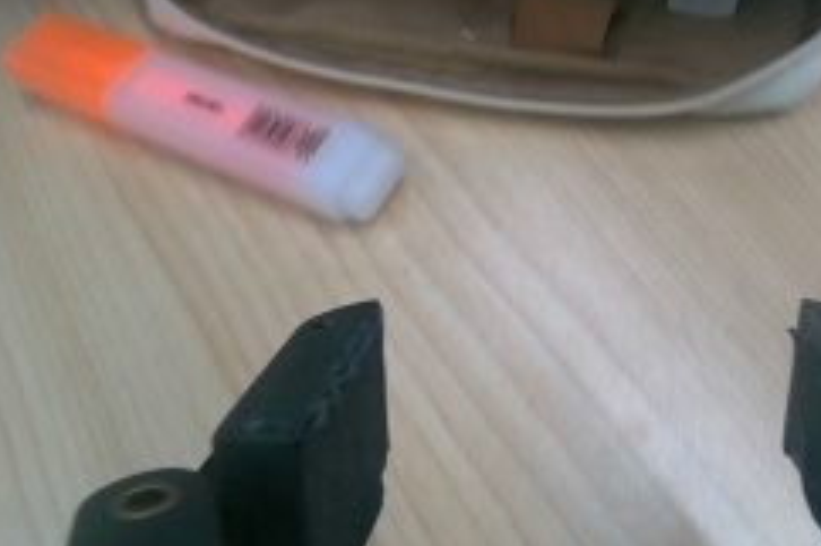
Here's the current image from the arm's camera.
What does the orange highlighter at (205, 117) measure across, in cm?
2.4cm

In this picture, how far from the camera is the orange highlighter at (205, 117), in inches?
7.5in

